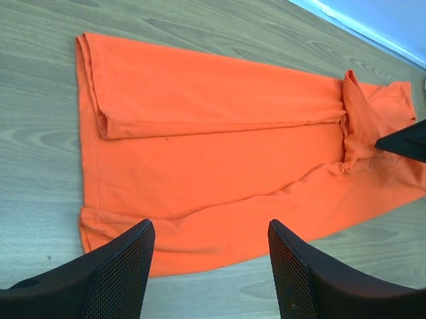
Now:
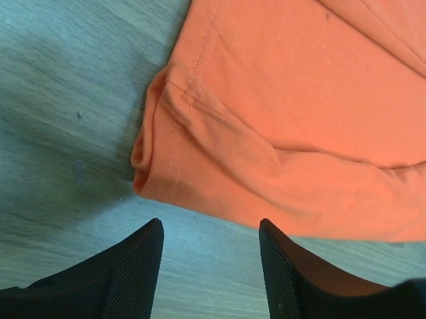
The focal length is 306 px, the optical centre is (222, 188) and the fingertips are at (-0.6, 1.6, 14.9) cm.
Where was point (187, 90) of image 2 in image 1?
[94, 217]
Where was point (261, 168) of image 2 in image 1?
[164, 235]
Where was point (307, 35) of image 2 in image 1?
[159, 154]
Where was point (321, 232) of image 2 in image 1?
[242, 255]
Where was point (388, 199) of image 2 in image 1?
[287, 210]
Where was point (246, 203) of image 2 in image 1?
[166, 260]
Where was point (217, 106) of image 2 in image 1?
[113, 216]
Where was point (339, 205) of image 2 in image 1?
[243, 232]
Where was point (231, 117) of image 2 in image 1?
[126, 218]
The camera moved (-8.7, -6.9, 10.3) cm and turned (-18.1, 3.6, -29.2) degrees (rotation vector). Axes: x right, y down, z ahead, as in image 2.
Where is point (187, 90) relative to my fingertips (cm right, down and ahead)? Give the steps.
Same point in image 1: (94, 217)
Lens distortion: small
Without the rotation = (94, 217) rotated by (18.1, -3.6, 29.2) degrees = (91, 45)
Disparity in x = 91 - 187 = -96 px
Pixels from centre = 91 - 222 = -131 px
Depth = (focal length * move right - pixels from centre * move ahead) / disparity = (306 * (-8.7) - (-131) * 10.3) / (-96) = (-2662.2 - (-1349.3)) / (-96) = -1312.9 / (-96) = 13.7 cm
Right of the camera = (x - centre x) * depth / focal length = (187 - 222) * 13.7 / 306 = -1.6 cm
Down from the camera = (y - centre y) * depth / focal length = (90 - 188) * 13.7 / 306 = -4.4 cm
Offset = (right, down, depth) - fingertips = (-1.6, -4.4, 13.7) - (-0.6, 1.6, 14.9) = (-1.0, -6.0, -1.2) cm
If I closed now, would that point be between the fingertips? no
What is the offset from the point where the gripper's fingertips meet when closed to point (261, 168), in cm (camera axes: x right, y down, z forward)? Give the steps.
Same point in image 1: (164, 235)
Lens distortion: small
Without the rotation = (164, 235) rotated by (18.1, -3.6, 29.2) degrees = (152, 101)
Disparity in x = 152 - 261 = -109 px
Pixels from centre = 152 - 222 = -70 px
Depth = (focal length * move right - pixels from centre * move ahead) / disparity = (306 * (-8.7) - (-70) * 10.3) / (-109) = (-2662.2 - (-721)) / (-109) = -1941.2 / (-109) = 17.8 cm
Right of the camera = (x - centre x) * depth / focal length = (261 - 222) * 17.8 / 306 = 2.3 cm
Down from the camera = (y - centre y) * depth / focal length = (168 - 188) * 17.8 / 306 = -1.2 cm
Offset = (right, down, depth) - fingertips = (2.3, -1.2, 17.8) - (-0.6, 1.6, 14.9) = (2.9, -2.8, 2.9) cm
If I closed now, would that point be between the fingertips? no
